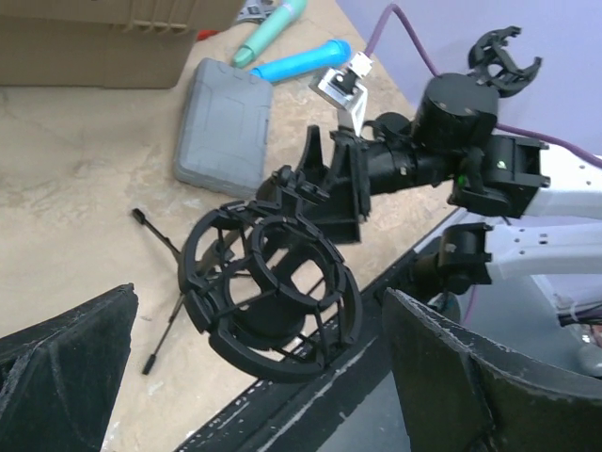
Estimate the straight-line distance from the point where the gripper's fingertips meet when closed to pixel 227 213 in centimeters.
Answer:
6.7

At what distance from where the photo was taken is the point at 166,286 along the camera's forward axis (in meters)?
0.493

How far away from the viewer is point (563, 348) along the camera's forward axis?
788mm

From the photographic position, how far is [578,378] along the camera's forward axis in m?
0.076

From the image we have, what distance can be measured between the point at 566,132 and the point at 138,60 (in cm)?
68.2

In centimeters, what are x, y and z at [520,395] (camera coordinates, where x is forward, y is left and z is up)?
(6.6, -3.5, -2.7)

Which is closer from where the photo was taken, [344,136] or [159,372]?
[344,136]

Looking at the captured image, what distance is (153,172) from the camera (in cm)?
53.8

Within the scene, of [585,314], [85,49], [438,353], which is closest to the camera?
[438,353]

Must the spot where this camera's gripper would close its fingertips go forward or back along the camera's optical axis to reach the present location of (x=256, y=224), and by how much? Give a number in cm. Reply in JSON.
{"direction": "forward", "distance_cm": 3.7}

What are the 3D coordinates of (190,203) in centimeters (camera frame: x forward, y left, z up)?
(54.7, 15.2, 3.0)

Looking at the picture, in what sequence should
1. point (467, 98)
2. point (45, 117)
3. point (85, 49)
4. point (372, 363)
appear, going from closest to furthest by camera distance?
1. point (467, 98)
2. point (85, 49)
3. point (45, 117)
4. point (372, 363)

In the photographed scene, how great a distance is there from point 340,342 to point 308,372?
26mm

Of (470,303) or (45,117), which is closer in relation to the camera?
(45,117)

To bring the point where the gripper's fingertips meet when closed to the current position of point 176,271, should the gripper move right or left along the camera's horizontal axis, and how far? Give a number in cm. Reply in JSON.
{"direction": "left", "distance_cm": 14.3}

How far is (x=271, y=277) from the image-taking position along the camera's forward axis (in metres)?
0.171

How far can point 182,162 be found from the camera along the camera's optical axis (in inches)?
20.38

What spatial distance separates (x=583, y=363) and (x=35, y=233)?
0.929 m

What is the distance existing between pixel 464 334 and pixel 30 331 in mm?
106

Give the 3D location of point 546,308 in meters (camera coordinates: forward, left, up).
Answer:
(0.808, -0.479, -0.161)

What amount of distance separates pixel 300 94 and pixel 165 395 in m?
0.524

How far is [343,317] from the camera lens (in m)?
0.193

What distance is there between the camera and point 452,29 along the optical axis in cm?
74.9

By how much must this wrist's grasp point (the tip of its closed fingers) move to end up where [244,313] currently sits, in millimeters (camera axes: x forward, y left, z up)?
(26, 10, -12)

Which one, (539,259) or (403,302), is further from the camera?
(539,259)

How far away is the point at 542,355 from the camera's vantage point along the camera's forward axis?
755 mm

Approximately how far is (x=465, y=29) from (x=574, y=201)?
466 mm
